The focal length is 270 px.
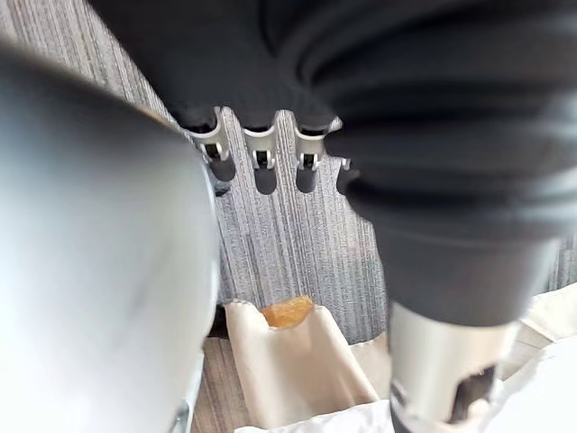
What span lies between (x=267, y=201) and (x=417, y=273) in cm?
60.5

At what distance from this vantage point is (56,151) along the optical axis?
6.3 cm

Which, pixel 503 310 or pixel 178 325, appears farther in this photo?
pixel 178 325

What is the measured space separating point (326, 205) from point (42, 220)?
0.650m

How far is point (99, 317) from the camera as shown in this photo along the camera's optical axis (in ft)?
0.225

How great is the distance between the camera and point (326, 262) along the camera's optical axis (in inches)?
28.35

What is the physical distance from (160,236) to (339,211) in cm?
63.8

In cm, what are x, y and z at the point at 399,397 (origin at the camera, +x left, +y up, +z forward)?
(-2.8, -4.7, 7.5)

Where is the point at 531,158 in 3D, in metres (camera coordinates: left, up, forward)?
(-0.038, 0.011, 0.044)

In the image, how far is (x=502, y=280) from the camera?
2.08 inches

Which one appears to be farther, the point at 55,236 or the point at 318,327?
the point at 318,327

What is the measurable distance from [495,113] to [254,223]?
0.627 m

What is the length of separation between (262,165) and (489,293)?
0.132 metres

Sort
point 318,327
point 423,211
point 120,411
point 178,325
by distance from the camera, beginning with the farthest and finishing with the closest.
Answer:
point 318,327 → point 178,325 → point 120,411 → point 423,211

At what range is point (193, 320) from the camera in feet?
0.346

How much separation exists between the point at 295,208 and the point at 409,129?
626 mm

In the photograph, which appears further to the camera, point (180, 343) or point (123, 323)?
point (180, 343)

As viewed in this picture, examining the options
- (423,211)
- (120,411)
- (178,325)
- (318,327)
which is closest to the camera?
(423,211)

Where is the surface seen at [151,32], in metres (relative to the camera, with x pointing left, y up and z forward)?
(0.032, 0.043, 0.060)

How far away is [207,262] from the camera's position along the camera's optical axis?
116 mm

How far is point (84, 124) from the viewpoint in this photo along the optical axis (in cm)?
6.9

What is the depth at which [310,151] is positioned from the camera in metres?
0.142

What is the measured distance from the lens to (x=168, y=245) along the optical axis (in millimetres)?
91
